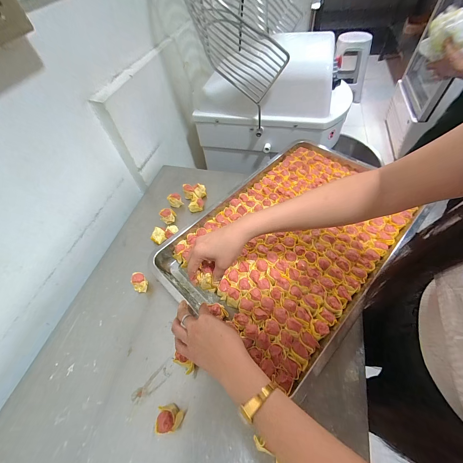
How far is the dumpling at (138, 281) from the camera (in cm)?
50.2
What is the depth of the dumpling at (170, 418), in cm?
35.6
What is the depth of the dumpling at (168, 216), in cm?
61.3
